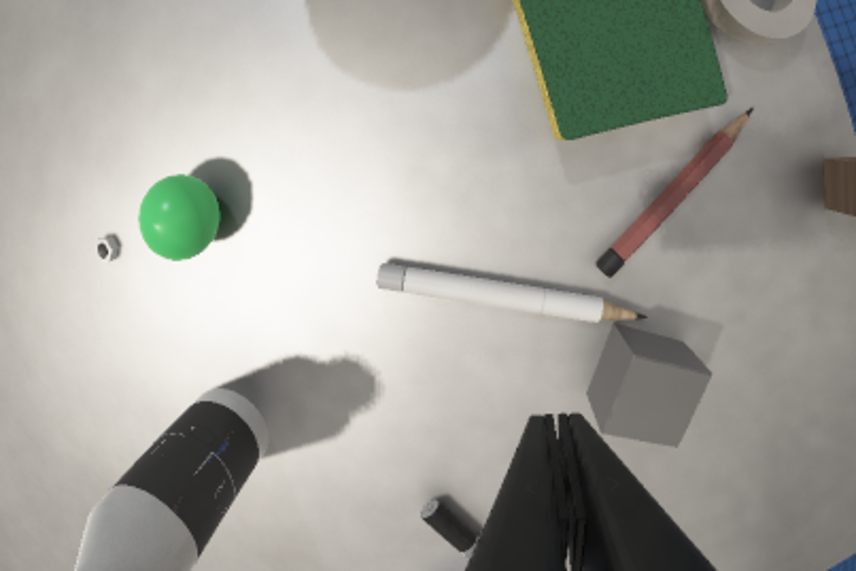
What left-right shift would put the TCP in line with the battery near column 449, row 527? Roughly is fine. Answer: Left 4 cm.
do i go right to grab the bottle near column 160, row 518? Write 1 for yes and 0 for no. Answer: 0
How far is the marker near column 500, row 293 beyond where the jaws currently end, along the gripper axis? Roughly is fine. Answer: About 11 cm.
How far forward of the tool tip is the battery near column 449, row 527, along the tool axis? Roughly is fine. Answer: About 10 cm.
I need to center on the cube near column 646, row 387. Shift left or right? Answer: Right.
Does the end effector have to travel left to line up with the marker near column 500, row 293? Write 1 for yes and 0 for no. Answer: 1
